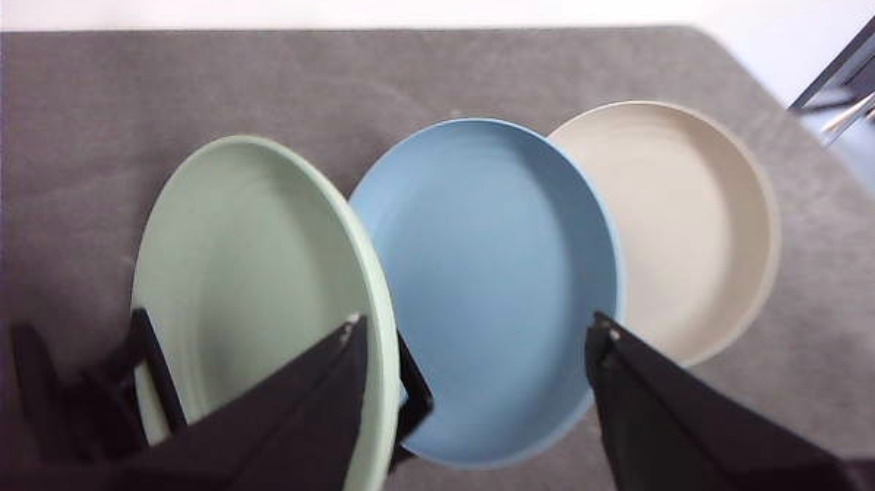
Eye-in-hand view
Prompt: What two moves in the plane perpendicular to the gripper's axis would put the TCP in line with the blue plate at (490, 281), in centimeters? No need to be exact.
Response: It's 1 cm right and 11 cm down.

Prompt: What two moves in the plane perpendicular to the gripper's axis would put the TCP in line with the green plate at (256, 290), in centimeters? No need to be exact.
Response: Go 11 cm left and 8 cm down.

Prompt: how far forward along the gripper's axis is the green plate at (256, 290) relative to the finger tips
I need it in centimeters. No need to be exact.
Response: Looks like 18 cm.

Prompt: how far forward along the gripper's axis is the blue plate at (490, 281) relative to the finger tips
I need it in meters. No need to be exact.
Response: 0.24 m forward.

